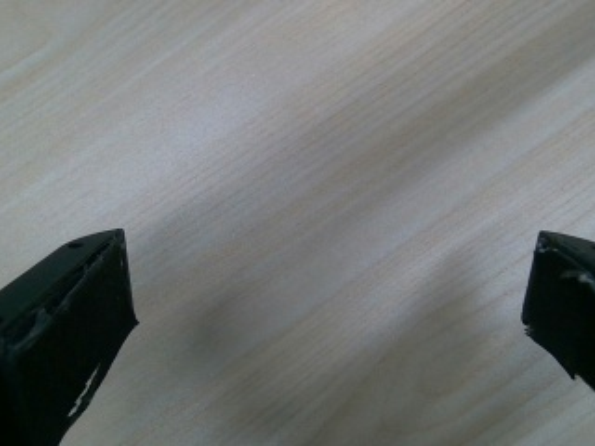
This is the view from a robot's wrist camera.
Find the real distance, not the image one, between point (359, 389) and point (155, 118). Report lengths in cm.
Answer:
Approx. 10.5cm
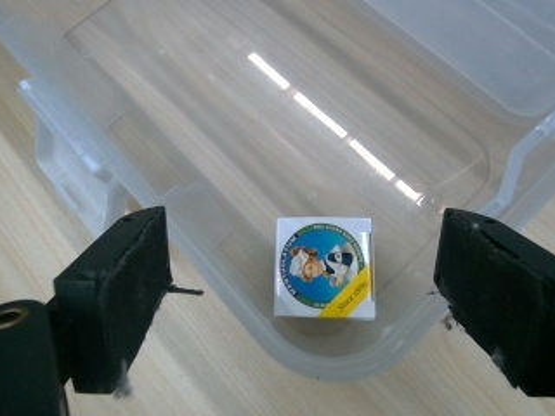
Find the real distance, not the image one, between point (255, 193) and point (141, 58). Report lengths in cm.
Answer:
Approx. 14.3cm
